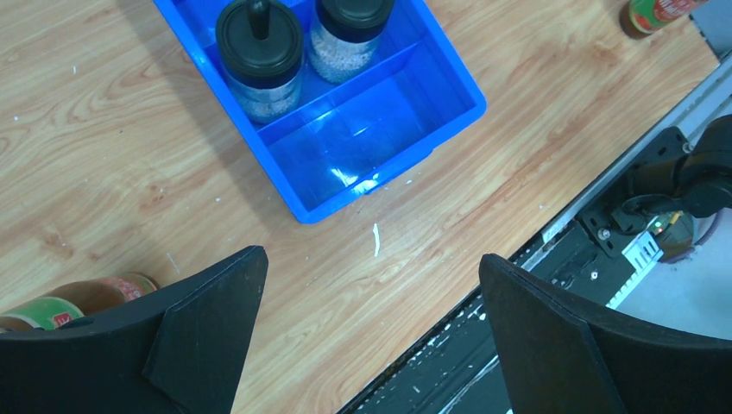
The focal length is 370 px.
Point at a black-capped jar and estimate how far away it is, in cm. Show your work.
Location: (260, 36)
Endpoints: (223, 62), (302, 62)
Apparent size = 302 - 223 = 79 px
Actual size ≈ 5.6 cm
Depth = focal length * actual size / apparent size = 370 * 5.6 / 79 = 26.2 cm
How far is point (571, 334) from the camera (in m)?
0.080
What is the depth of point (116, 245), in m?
0.336
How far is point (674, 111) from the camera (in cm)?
49.8
